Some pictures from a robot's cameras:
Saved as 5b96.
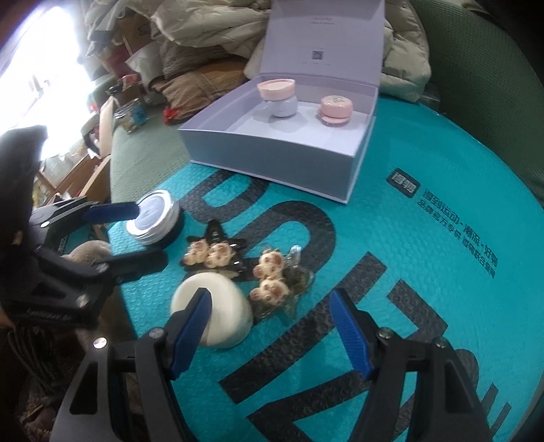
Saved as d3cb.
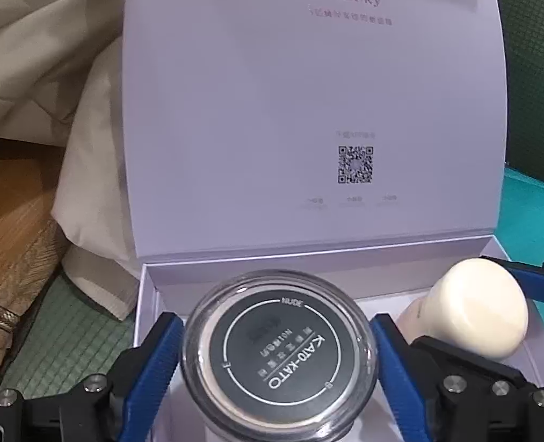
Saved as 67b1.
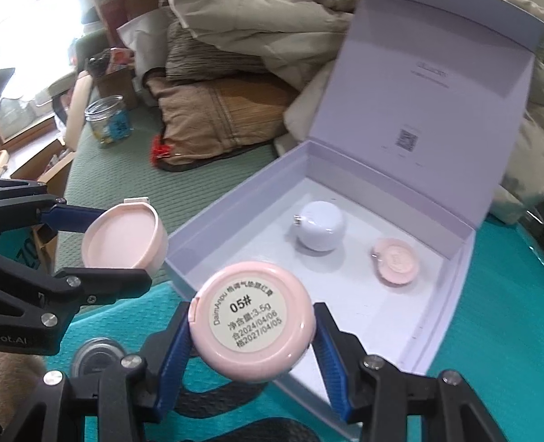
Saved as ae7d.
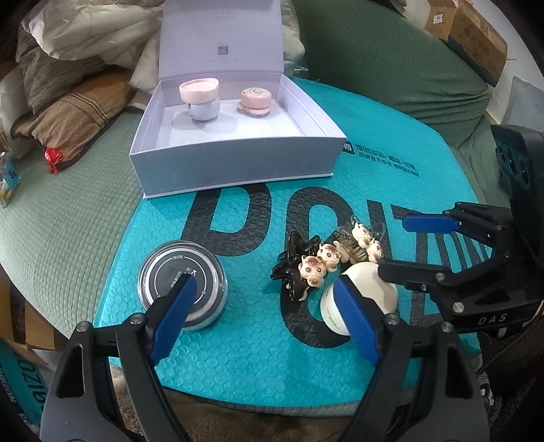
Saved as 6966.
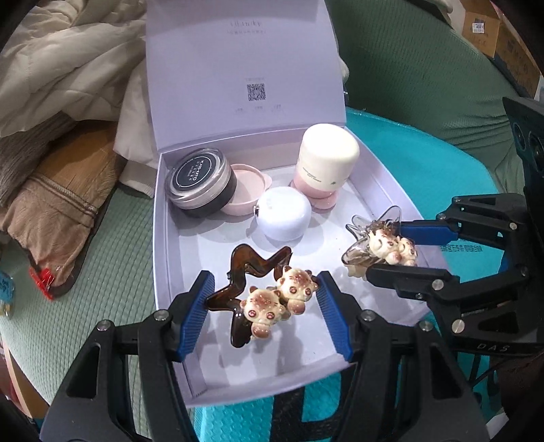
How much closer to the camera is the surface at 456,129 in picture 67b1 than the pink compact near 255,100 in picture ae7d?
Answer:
0.069 m
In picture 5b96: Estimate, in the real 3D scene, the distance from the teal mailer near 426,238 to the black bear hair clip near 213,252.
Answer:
Roughly 0.196 m
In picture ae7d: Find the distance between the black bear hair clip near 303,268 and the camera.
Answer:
Roughly 0.145 m
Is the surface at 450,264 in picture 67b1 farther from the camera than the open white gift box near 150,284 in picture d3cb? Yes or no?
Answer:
Yes
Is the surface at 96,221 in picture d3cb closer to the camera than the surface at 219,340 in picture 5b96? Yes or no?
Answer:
No
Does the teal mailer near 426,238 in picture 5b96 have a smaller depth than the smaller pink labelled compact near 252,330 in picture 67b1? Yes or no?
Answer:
No
